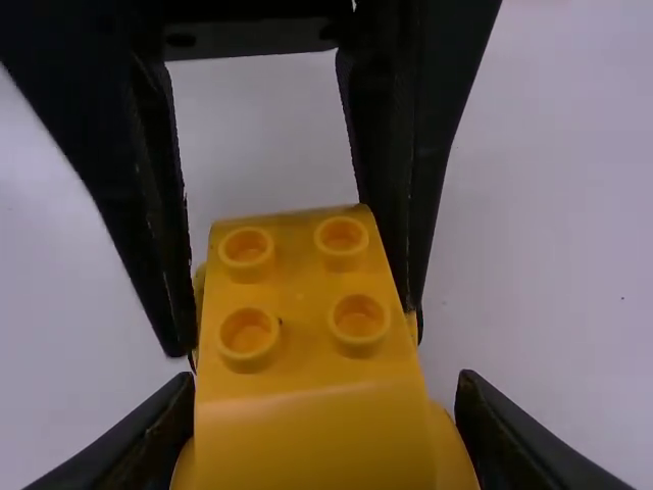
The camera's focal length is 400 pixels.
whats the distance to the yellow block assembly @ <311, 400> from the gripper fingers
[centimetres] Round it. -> About 4 cm.
